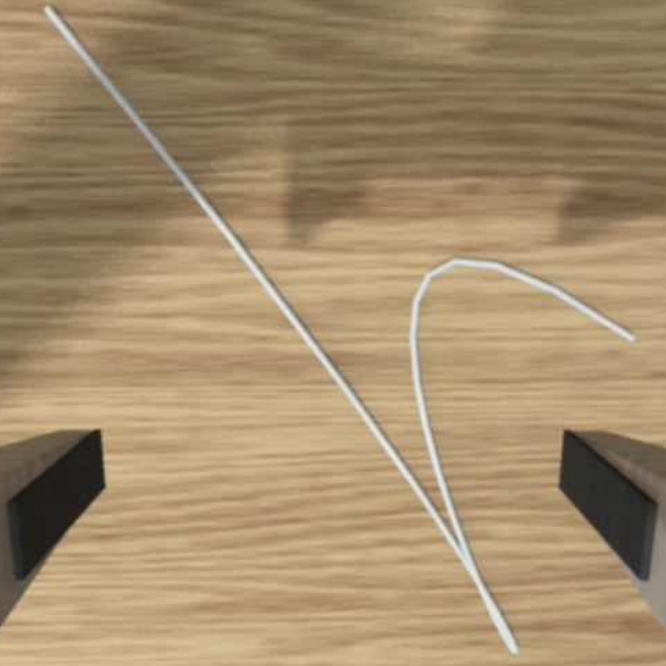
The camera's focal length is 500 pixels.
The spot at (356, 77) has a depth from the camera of 19.7cm.
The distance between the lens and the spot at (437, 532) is 24.1cm.
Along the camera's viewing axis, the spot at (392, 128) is 20.1cm out.
